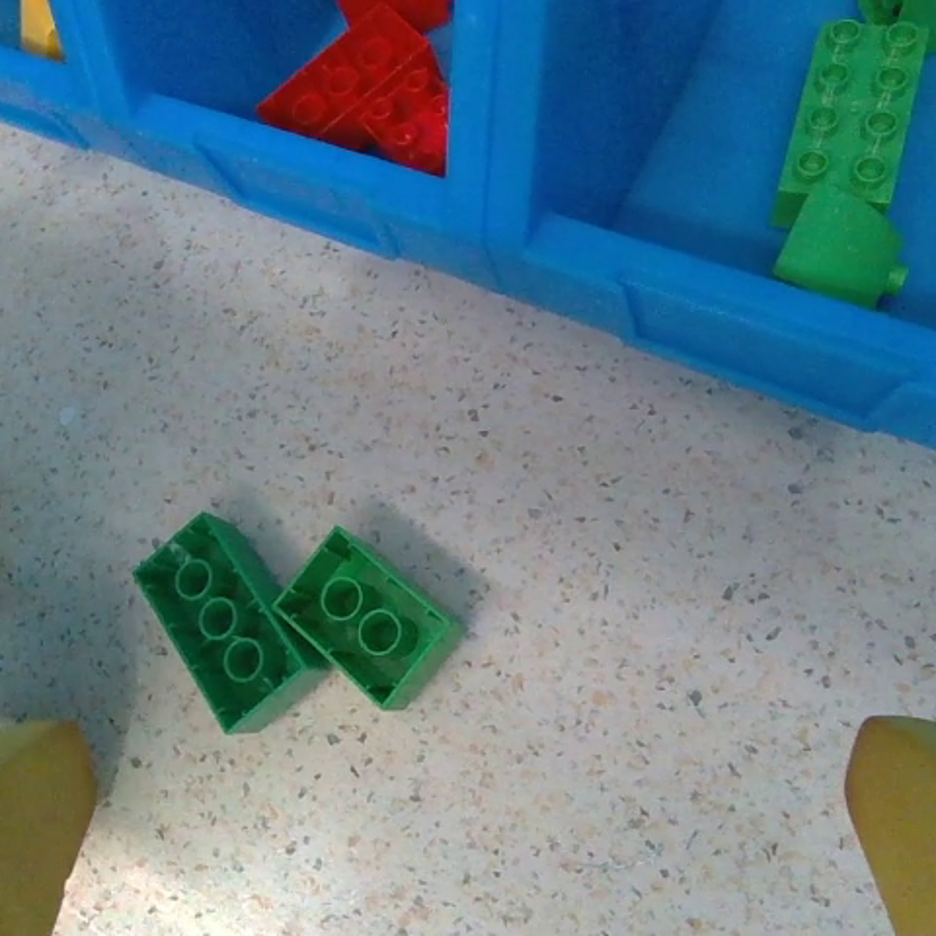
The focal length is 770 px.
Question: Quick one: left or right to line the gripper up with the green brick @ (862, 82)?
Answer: Right

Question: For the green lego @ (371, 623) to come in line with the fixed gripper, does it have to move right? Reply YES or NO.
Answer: YES

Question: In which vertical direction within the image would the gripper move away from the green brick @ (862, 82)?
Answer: Down

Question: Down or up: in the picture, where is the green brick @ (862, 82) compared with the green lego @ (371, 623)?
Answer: Up

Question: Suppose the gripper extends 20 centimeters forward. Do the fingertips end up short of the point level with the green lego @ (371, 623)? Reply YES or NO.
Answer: NO

